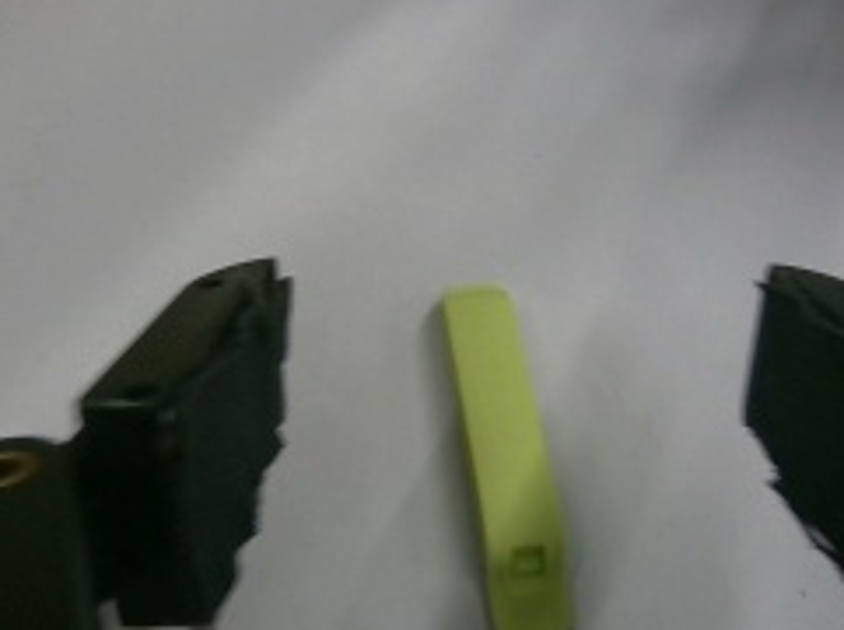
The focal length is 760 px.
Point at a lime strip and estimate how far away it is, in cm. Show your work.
Position in the image: (506, 453)
Edges: (468, 472), (548, 459)
Apparent size = √((548 − 468)² + (472 − 459)²) = 81 px
Physical size ≈ 1.4 cm
Depth = focal length × physical size / apparent size = 760 × 1.4 / 81 = 13.1 cm
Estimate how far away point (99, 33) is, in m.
0.198
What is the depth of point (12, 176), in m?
0.171
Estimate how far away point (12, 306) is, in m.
0.153
